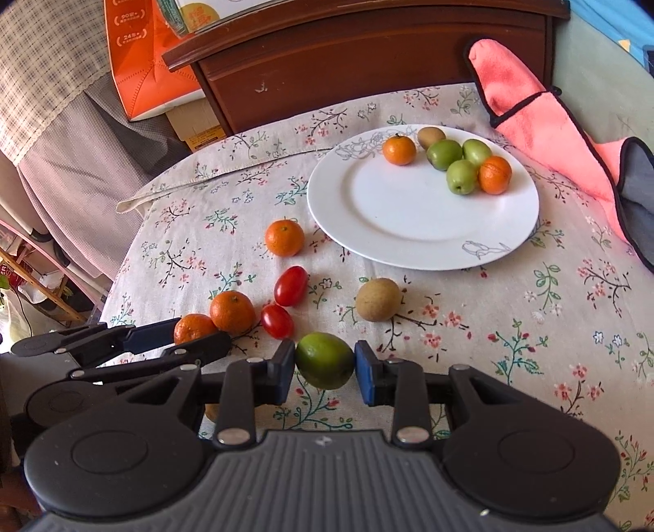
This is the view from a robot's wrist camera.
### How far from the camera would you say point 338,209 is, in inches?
Somewhere near 9.6 in.

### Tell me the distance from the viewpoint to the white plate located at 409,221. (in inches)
9.0 in, roughly.

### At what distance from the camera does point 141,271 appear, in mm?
Somewhere near 291 mm.

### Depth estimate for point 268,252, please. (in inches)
Maybe 10.0 in.

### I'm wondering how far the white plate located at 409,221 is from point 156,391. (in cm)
roughly 20.7 cm

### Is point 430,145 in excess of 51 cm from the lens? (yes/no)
No

